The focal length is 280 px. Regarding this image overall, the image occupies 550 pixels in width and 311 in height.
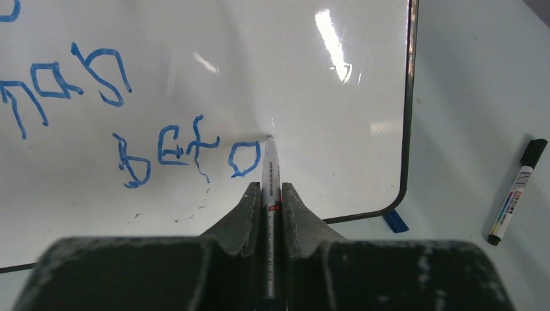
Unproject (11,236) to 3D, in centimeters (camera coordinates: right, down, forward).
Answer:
(-23.1, 7.1, 24.1)

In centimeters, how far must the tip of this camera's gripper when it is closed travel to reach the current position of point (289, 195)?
3.1

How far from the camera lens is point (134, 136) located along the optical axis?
20.8 cm

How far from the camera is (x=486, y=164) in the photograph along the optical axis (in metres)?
0.314

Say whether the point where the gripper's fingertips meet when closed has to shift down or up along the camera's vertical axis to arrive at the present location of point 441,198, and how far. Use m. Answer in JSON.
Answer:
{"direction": "down", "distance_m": 0.027}

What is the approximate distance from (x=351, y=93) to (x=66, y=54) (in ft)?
0.638

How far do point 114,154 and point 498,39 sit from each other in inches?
18.87

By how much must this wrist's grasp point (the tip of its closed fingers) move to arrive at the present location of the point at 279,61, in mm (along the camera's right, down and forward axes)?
(3, -83, 42)

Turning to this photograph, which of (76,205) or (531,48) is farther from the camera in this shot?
(531,48)

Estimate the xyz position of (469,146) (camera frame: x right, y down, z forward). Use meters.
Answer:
(0.224, -0.010, 0.321)

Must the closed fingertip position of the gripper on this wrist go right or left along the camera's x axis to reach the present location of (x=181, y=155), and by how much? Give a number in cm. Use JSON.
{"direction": "left", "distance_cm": 7.3}

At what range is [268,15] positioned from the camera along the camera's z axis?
180 mm

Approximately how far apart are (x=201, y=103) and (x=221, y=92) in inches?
0.66

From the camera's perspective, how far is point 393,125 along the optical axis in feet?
0.708

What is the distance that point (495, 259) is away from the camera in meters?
0.282

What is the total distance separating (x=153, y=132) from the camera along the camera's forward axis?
0.681 feet

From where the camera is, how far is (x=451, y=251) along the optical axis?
3.5 cm

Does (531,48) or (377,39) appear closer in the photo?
(377,39)

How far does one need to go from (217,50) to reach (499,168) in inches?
12.99

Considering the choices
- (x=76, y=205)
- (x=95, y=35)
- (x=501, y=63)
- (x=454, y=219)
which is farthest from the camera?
(x=501, y=63)

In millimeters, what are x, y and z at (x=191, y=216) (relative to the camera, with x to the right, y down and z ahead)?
(-75, 53, 244)

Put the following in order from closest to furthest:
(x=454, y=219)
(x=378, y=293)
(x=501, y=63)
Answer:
(x=378, y=293)
(x=454, y=219)
(x=501, y=63)

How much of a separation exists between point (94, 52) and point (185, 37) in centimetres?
6.0

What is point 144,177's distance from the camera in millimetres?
225

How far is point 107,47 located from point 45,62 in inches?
1.68

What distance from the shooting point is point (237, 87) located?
7.74 inches

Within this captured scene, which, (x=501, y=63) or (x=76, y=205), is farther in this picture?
(x=501, y=63)
